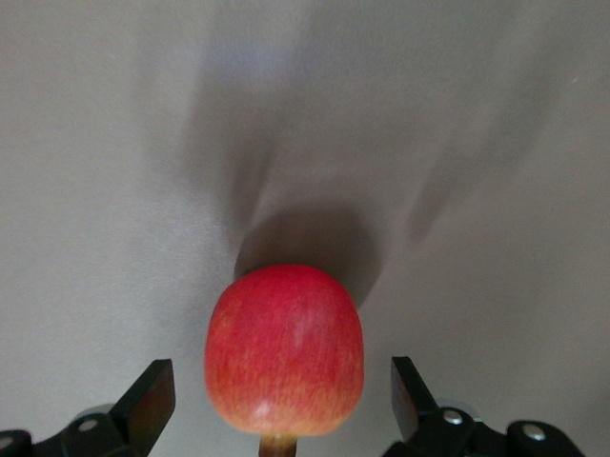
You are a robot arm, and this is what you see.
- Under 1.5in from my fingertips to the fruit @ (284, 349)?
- Yes
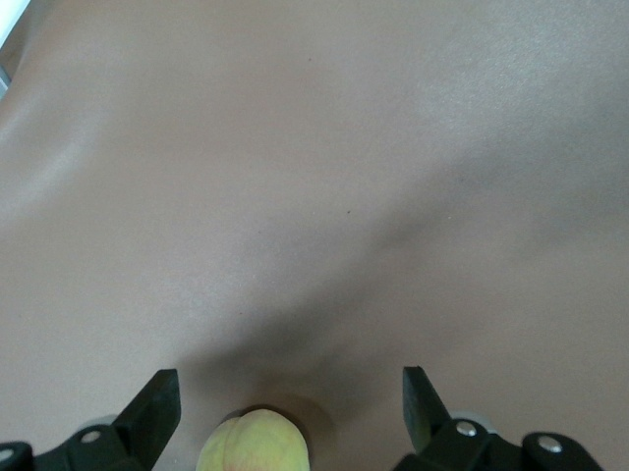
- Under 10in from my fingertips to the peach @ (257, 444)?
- Yes
